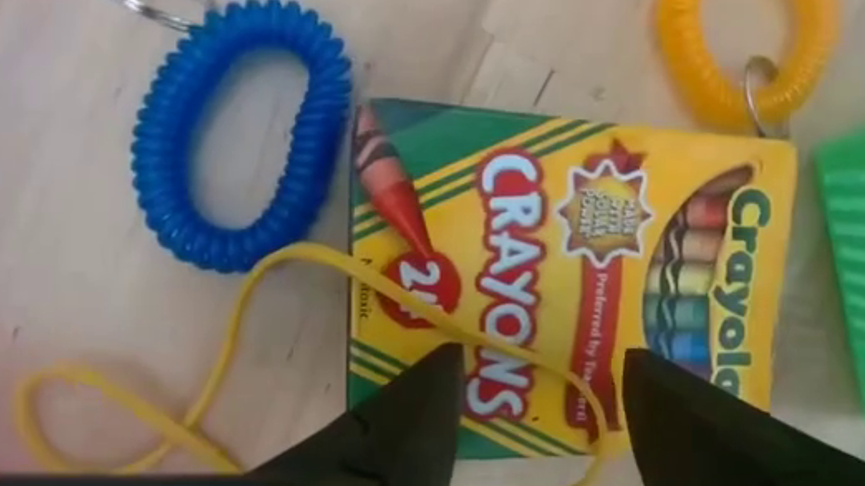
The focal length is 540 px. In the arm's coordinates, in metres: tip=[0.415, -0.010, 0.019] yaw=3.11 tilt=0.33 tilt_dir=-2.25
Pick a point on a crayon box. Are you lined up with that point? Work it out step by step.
Crayon box: at (610, 224)
Where the gripper would land: (554, 367)
Error right in the image ~ 0.010 m
Error up in the image ~ 0.028 m
Image right, in the arm's axes = (cos(yaw), sin(yaw)) = (cos(3.11), sin(3.11)) = (-1.000, 0.032)
Image up, in the arm's axes = (-sin(yaw), cos(yaw)) = (-0.032, -1.000)
Move = error right * image right + error up * image up = 0.010 * (-1.000, 0.032) + 0.028 * (-0.032, -1.000) = (-0.011, -0.028) m
New position = tip + move = (0.415, -0.010) + (-0.011, -0.028) = (0.404, -0.038) m
Length of the move = sqrt((-0.011)**2 + (-0.028)**2) = 0.030 m
Lined up (within 0.02 m)? 0.030 >= 0.02, so no
